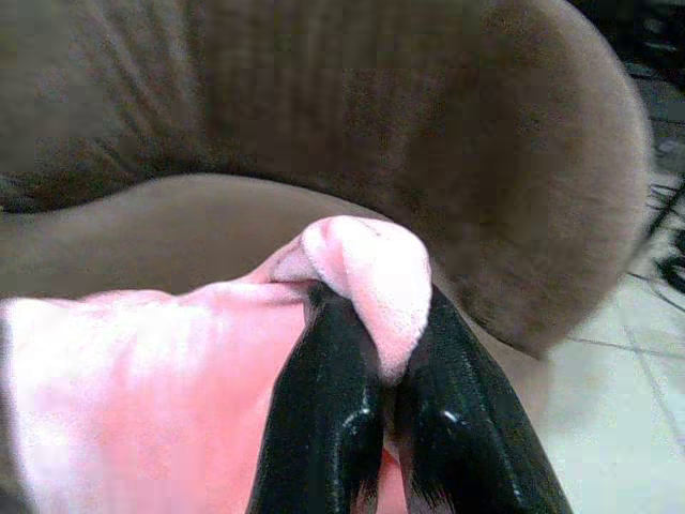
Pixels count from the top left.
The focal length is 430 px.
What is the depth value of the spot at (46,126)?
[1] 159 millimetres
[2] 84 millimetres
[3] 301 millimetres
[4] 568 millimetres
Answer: 4
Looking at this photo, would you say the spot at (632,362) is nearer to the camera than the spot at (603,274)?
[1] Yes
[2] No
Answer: 2
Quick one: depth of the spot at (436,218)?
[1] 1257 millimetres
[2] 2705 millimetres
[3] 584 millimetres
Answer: 3
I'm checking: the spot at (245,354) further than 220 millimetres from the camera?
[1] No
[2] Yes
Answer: 1
